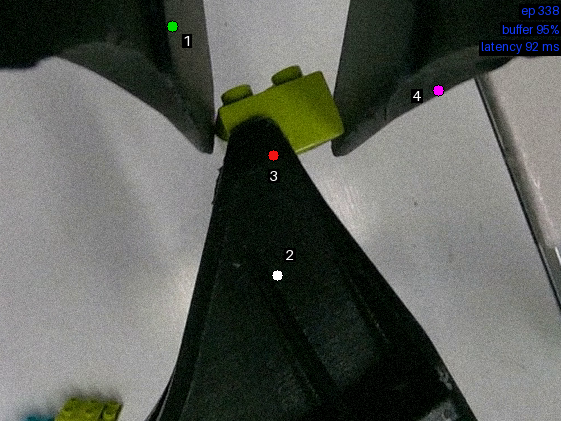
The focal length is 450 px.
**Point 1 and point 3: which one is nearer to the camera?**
Point 1.

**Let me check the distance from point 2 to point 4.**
About 54 millimetres.

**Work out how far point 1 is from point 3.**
About 47 millimetres.

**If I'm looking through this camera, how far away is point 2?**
About 106 millimetres.

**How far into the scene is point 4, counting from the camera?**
About 93 millimetres.

